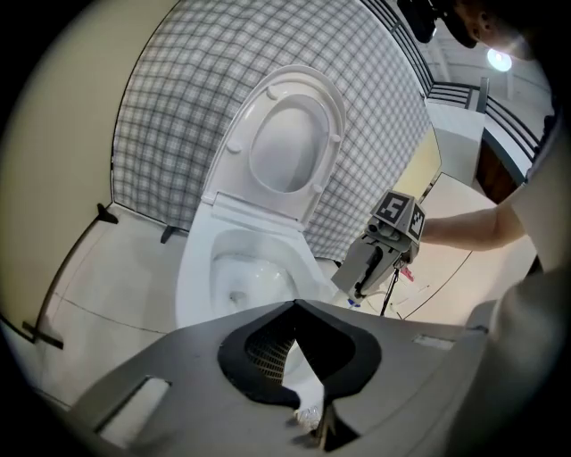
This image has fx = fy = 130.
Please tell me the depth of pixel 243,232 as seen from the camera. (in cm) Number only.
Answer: 38.2
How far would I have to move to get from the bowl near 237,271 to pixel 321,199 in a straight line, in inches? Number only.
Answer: 26.1
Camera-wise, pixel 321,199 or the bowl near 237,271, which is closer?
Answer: bowl near 237,271
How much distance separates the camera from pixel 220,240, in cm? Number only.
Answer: 32.5
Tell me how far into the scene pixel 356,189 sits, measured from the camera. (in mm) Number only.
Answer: 890
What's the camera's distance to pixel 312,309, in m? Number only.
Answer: 0.087
